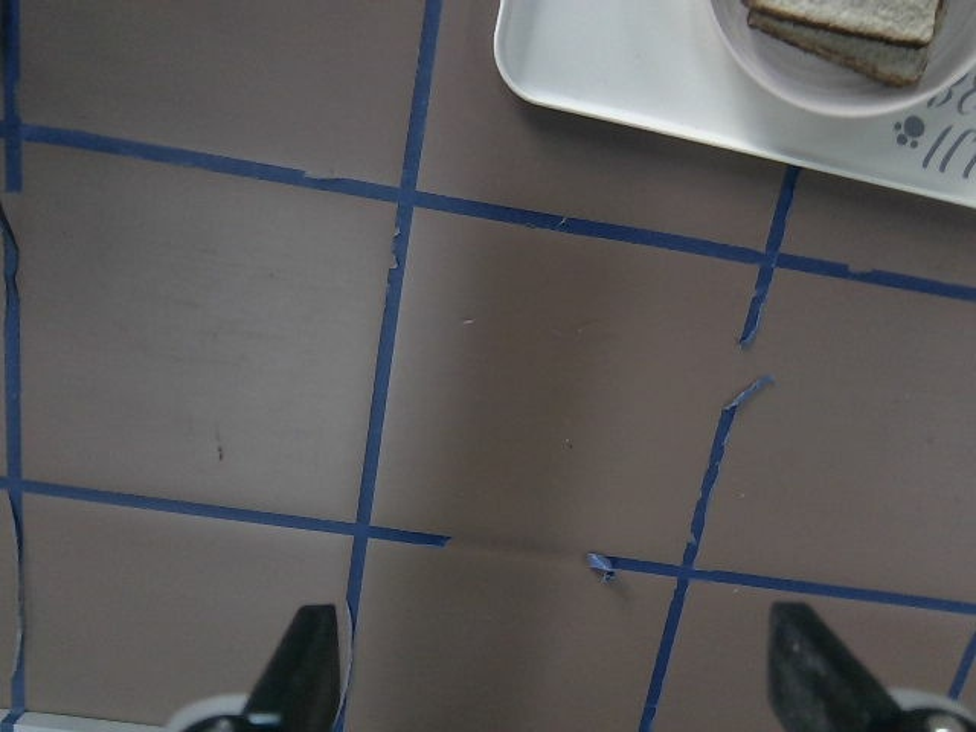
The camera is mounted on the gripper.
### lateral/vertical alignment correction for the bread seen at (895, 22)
right: 8.7 inches; up: 9.1 inches

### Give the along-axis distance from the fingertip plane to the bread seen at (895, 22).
10.6 inches

